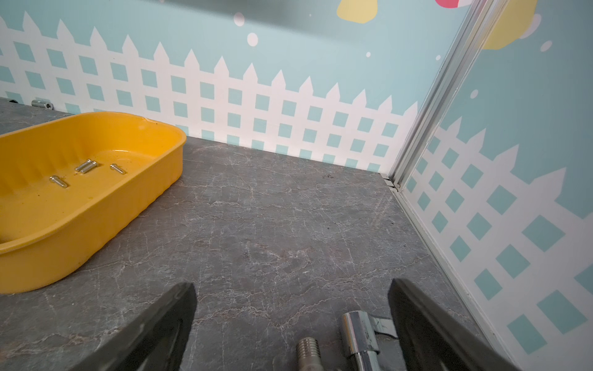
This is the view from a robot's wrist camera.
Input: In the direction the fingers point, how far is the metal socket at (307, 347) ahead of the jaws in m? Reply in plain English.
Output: 0.033 m forward.
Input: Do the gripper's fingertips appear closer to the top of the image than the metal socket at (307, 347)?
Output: Yes.
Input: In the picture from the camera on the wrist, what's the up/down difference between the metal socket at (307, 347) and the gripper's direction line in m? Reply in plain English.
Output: 0.103 m down relative to the gripper axis.
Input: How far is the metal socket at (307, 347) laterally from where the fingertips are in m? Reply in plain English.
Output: 0.012 m to the right, approximately.
